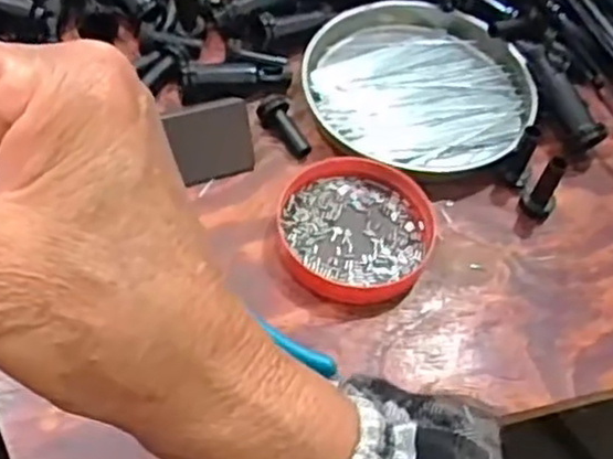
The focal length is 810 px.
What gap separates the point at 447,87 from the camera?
19.83 inches

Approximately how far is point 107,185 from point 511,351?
0.285 metres

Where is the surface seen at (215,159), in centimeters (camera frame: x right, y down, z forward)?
(-5.1, -3.9, 44.9)

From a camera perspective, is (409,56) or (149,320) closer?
(149,320)

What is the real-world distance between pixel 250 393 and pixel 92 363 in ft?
0.122

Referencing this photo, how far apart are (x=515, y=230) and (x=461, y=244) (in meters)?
0.034

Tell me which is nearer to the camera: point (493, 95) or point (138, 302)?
point (138, 302)

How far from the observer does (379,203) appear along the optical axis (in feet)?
1.460

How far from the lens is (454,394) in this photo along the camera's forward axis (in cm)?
38.8

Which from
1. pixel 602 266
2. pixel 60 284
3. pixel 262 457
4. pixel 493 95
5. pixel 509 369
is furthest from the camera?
pixel 493 95

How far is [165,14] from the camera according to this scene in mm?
504

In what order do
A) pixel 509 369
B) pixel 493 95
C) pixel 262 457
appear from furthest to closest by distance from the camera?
pixel 493 95
pixel 509 369
pixel 262 457

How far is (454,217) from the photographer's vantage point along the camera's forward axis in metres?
0.452

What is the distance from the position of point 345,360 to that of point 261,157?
0.134 meters

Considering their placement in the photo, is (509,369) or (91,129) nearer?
(91,129)

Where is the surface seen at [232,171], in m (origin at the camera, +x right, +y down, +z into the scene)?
(-0.041, -0.032, 0.450)

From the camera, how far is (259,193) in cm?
44.2

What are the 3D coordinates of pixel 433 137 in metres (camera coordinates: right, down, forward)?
(0.074, -0.054, 0.479)

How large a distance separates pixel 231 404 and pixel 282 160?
11.35 inches

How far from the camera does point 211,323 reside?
178mm

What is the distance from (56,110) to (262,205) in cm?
26.8

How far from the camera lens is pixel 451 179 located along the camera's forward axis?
469mm

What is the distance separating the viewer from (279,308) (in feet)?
1.315
